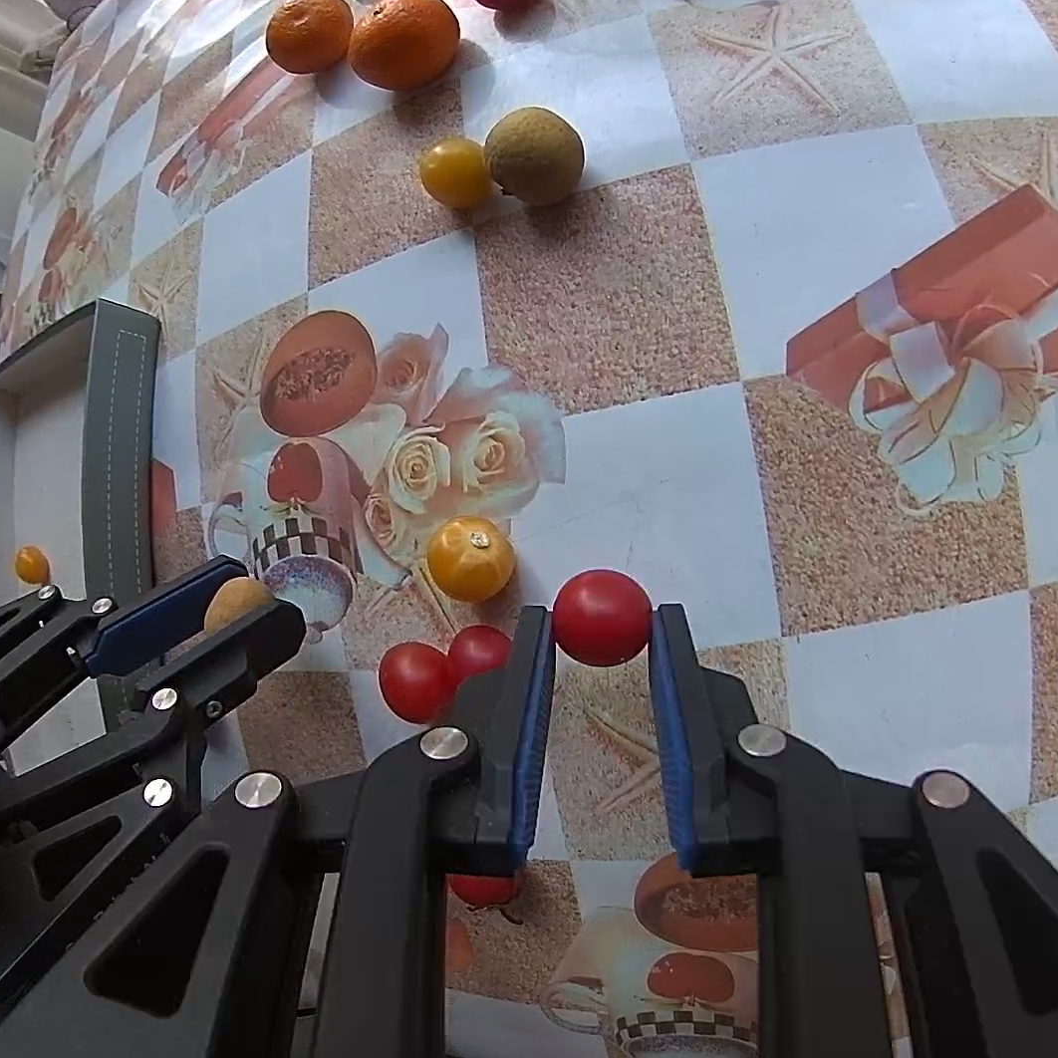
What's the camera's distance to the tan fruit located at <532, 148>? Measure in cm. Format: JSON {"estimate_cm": 14.2}
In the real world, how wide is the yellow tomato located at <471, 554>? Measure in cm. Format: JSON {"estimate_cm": 2.2}
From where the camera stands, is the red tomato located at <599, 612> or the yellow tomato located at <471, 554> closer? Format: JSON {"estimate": "red tomato"}
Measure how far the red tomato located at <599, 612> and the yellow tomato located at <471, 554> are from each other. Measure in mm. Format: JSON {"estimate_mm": 44}
